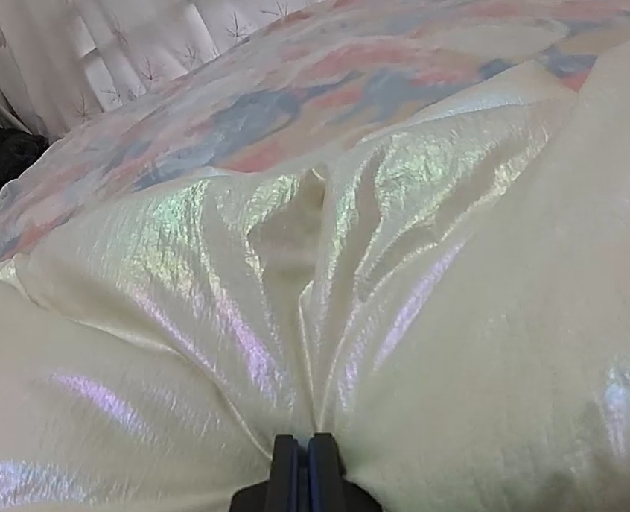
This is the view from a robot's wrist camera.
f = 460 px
Is the separation between the surface at [88, 295] and the camera under 38 centimeters? Answer yes or no.
yes
which is nearer, the surface at [313, 433] or the surface at [60, 361]
surface at [313, 433]
Find the distance between the surface at [179, 171] and the camera. Report lengths in cm. Round it. Just the number.
38
What is the depth value of the surface at [185, 419]? Report lengths in cm. Round it. Just the number.
12
Range to the surface at [443, 165]? Report lengths in cm. Round it. Just the number.
14
Estimate depth: the surface at [180, 232]. Report lengths in cm. Round it. Just the number.
16
